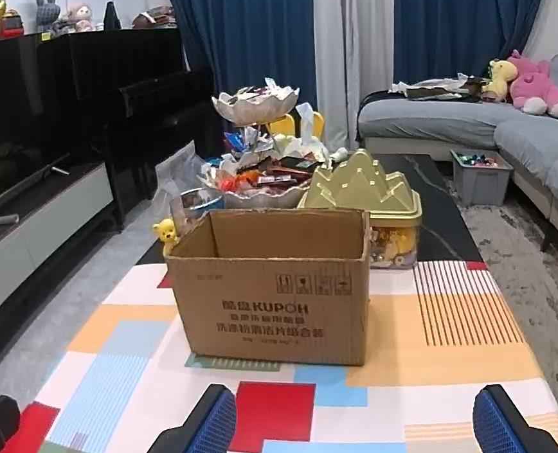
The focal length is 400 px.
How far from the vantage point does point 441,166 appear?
2.011m

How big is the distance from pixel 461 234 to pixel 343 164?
0.956 ft

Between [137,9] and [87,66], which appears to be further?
[137,9]

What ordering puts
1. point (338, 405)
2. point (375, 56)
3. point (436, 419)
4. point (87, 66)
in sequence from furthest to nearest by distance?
point (375, 56), point (87, 66), point (338, 405), point (436, 419)

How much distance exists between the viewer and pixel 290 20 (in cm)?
252.1

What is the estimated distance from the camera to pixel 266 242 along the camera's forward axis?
56.4 cm

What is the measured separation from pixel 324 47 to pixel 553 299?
2206 millimetres

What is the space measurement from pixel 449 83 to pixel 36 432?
8.289ft

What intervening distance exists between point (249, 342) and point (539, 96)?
2.317m

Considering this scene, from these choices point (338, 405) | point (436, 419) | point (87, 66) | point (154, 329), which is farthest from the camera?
point (87, 66)

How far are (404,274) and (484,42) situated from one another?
253.4cm

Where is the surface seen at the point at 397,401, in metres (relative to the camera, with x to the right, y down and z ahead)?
(0.127, 0.193, 0.393)

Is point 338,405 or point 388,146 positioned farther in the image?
point 388,146

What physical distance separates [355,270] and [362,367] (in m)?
0.139

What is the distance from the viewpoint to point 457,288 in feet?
1.859

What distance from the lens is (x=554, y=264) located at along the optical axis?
1222mm

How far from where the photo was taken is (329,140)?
281.3 cm

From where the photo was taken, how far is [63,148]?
1.871 m

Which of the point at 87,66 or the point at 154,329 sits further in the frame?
the point at 87,66

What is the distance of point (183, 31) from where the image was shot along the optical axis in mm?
2733

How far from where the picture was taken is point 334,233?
1.754ft

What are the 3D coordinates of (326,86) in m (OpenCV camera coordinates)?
(0.299, -0.994, 2.671)

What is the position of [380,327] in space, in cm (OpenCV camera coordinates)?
(13.7, 13.6, 51.1)
